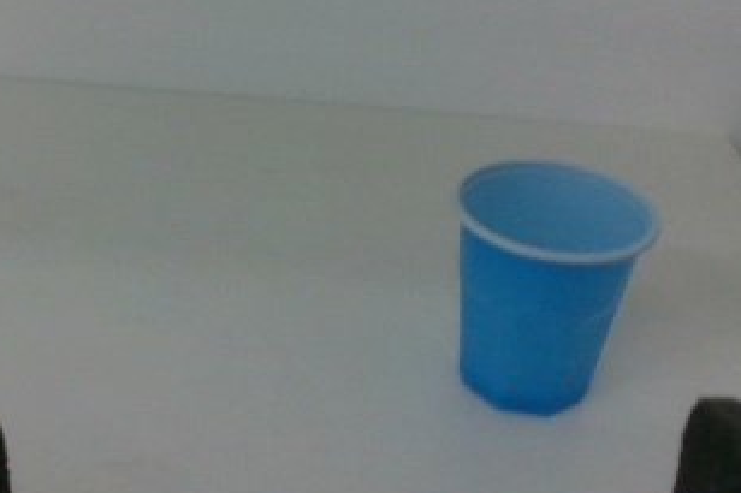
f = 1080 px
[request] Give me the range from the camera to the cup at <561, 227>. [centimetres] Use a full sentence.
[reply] Seen from the camera, the cup at <561, 227> lies at a depth of 40.3 centimetres.
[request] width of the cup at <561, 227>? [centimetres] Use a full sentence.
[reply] From the image, the width of the cup at <561, 227> is estimated at 5.5 centimetres.
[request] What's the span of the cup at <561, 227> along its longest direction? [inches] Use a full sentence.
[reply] In the real world, the longest dimension of the cup at <561, 227> is about 3.6 inches.
